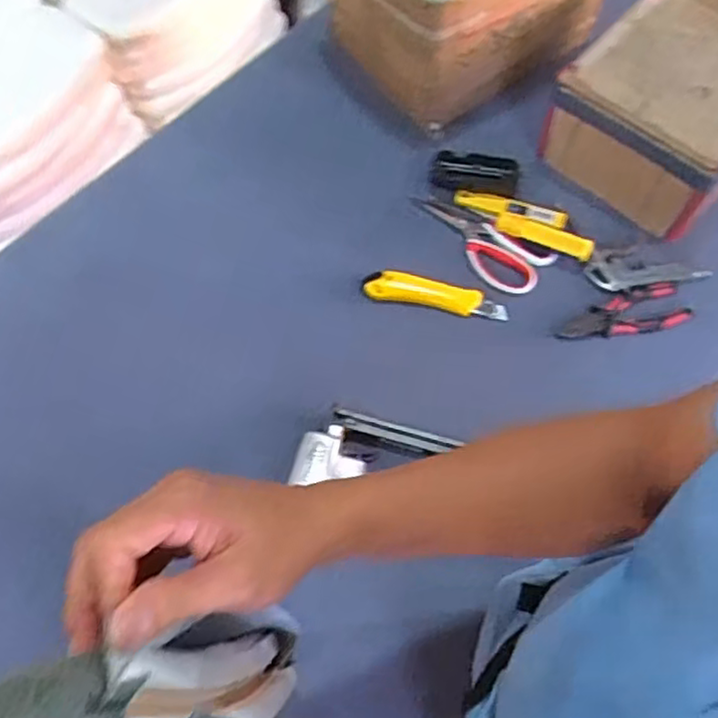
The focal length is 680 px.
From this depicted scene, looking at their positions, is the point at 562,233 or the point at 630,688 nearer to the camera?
the point at 630,688

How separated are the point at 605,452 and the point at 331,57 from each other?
2.496 feet

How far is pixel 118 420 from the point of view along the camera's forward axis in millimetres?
782

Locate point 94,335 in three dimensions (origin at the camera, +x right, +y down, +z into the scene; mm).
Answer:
(-300, -26, 774)

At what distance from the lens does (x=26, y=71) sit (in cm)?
159.0

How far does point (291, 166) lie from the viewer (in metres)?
0.88

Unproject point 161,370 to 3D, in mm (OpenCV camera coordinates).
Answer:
(-226, 13, 782)

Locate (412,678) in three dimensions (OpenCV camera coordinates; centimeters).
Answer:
(5.1, 30.5, 65.3)

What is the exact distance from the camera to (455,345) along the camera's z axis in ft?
2.58

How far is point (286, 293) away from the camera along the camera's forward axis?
815mm

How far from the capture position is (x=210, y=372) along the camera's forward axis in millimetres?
787

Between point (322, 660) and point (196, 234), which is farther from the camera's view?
point (196, 234)

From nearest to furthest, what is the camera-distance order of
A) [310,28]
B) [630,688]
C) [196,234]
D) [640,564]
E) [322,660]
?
[630,688]
[640,564]
[322,660]
[196,234]
[310,28]

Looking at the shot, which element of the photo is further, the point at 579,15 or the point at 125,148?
the point at 125,148

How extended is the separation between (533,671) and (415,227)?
1.792ft

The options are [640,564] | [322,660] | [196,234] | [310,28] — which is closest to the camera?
[640,564]

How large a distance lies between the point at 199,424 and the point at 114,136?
81.9cm

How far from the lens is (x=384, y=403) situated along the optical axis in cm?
78.2

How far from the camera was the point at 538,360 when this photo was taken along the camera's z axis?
2.554 ft

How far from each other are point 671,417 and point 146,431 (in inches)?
22.79

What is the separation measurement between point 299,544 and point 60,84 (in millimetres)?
1629

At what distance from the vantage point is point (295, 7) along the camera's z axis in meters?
1.86

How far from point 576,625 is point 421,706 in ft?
0.89
